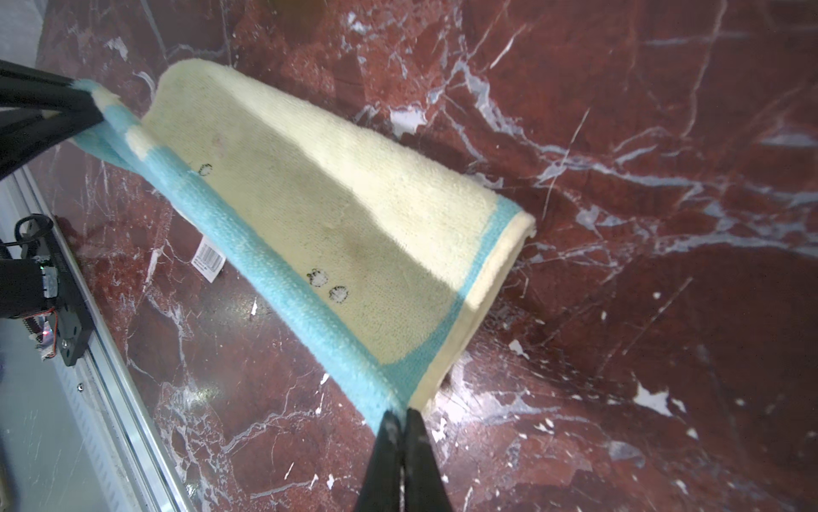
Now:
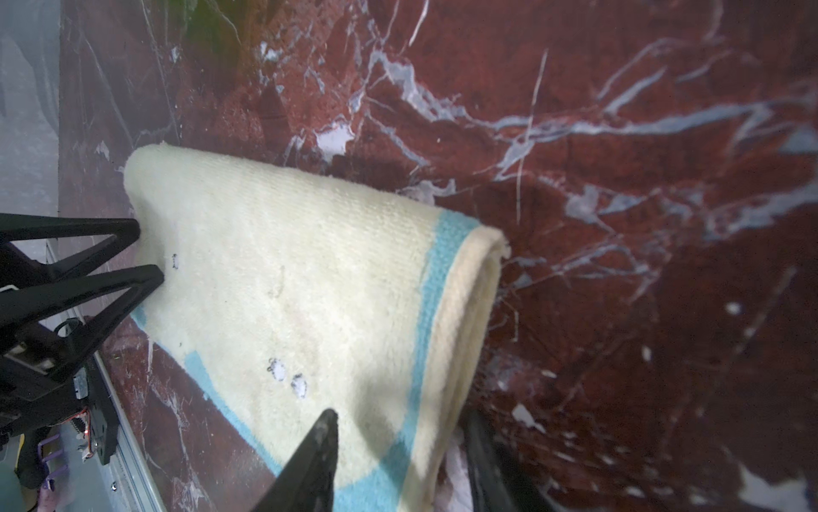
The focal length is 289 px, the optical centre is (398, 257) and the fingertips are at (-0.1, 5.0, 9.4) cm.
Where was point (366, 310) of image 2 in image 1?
[431, 246]
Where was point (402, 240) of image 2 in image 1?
[473, 204]
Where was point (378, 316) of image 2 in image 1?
[442, 251]
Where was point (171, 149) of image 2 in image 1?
[239, 74]
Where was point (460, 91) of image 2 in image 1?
[522, 116]
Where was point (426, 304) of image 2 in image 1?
[483, 248]
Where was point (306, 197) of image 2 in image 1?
[392, 155]
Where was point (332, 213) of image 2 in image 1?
[416, 173]
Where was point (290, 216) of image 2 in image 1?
[373, 166]
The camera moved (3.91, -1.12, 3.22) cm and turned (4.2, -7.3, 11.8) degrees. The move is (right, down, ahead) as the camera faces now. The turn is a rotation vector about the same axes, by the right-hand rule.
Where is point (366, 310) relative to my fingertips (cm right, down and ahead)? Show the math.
Match in image 1: (431, 246)
Lens distortion: small
With the camera's turn undone = (431, 246) rotated by (-4.2, 7.3, -11.8) degrees = (468, 257)
Parallax in x = 468 − 366 = 102 px
Pixels from centre = 468 − 398 = 70 px
Depth = (focal length × move right − pixels from centre × move ahead) / parallax = (289 × 3.91 − 70 × 3.22) / 102 = (1129.99 − 225.4) / 102 = 904.59 / 102 = 8.9 cm
Right of the camera = (x − centre x) × depth / focal length = (366 − 398) × 8.9 / 289 = -1.0 cm
Down from the camera = (y − centre y) × depth / focal length = (310 − 257) × 8.9 / 289 = 1.6 cm
From the fingertips = (right, down, depth) − fingertips = (-1.0, 1.6, 8.9) − (-0.1, 5.0, 9.4) = (-0.9, -3.4, -0.5) cm
Would the fingertips close on that exact spot? no
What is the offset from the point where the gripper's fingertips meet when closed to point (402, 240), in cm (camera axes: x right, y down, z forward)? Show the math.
Match in image 1: (473, 204)
Lens distortion: small
With the camera's turn undone = (473, 204) rotated by (-4.2, 7.3, -11.8) degrees = (502, 205)
Parallax in x = 502 − 402 = 100 px
Pixels from centre = 502 − 398 = 104 px
Depth = (focal length × move right − pixels from centre × move ahead) / parallax = (289 × 3.91 − 104 × 3.22) / 100 = (1129.99 − 334.88) / 100 = 795.11 / 100 = 8.0 cm
Right of the camera = (x − centre x) × depth / focal length = (402 − 398) × 8.0 / 289 = 0.1 cm
Down from the camera = (y − centre y) × depth / focal length = (240 − 257) × 8.0 / 289 = -0.5 cm
From the fingertips = (right, down, depth) − fingertips = (0.1, -0.5, 8.0) − (-0.1, 5.0, 9.4) = (0.2, -5.5, -1.4) cm
Would the fingertips close on that exact spot? no
